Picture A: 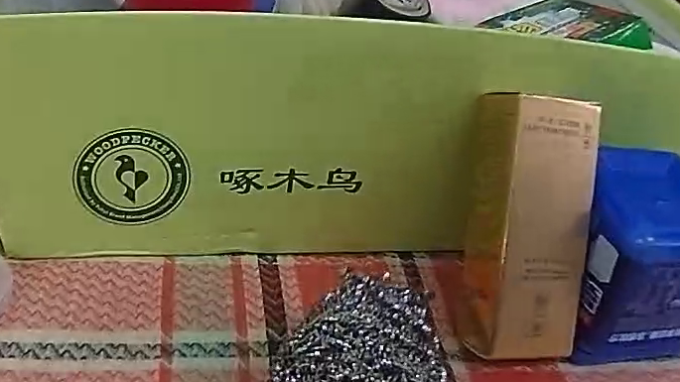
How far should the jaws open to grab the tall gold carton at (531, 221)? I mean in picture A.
roughly 1.5 inches
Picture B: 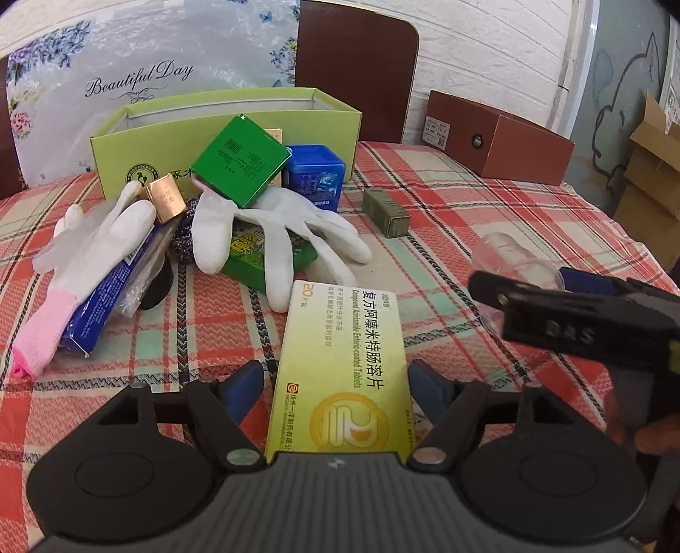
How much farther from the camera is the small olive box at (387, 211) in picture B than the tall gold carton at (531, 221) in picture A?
2.8 inches
